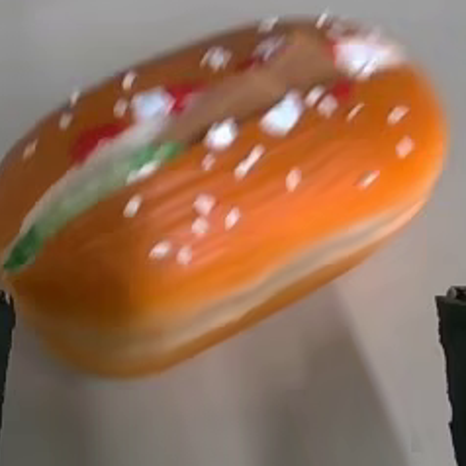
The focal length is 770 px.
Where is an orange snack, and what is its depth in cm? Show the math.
Location: (235, 169)
Edge pixels: (149, 61), (282, 305)
Size in pixels = √((282 − 149)² + (305 − 61)²) = 278 px
Actual size ≈ 4.6 cm
Depth = focal length × actual size / size in pixels = 770 × 4.6 / 278 = 12.7 cm
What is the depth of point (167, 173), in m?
0.12
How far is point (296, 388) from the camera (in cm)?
13.2
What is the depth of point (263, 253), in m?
0.12
